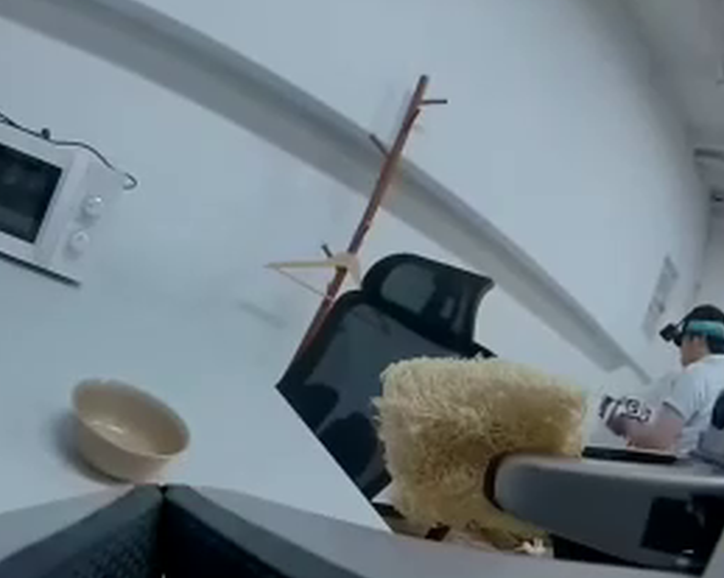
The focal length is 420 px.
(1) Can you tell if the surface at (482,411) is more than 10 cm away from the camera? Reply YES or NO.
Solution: YES.
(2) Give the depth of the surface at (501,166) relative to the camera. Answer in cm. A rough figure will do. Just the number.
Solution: 174
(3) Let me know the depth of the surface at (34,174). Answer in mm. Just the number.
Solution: 584
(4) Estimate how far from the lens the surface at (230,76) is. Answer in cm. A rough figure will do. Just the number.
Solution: 119
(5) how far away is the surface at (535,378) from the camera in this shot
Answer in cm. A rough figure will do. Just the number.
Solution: 19
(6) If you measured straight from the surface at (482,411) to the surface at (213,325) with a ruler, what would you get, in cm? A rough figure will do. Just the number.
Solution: 129
